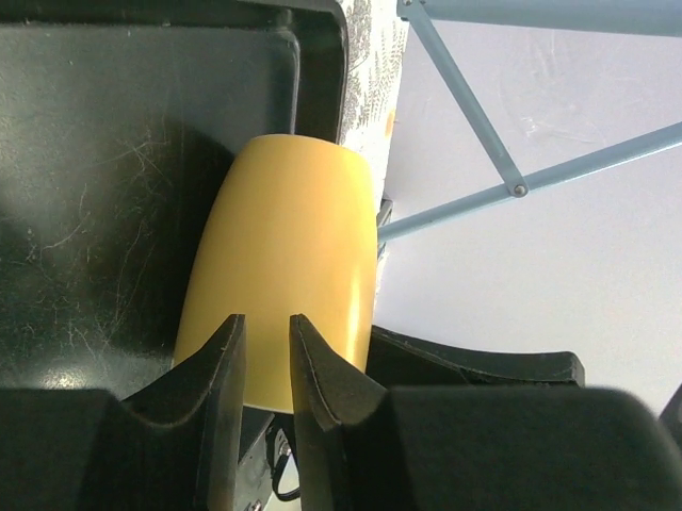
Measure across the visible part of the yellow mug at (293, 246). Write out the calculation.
Physical size ~ 10.2 cm
Edges: (258, 406), (318, 140)
Size in the image = sqrt((318 - 258)**2 + (406 - 140)**2) = 273 px
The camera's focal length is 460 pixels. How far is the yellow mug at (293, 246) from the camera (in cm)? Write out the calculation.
Distance from the camera = focal length * physical size / size in the image = 460 * 10.2 / 273 = 17.2 cm
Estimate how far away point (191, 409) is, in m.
0.070
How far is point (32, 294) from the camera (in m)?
0.129
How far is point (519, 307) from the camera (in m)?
0.680
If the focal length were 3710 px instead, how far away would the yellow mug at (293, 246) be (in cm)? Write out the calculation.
Distance from the camera = focal length * physical size / size in the image = 3710 * 10.2 / 273 = 138.6 cm
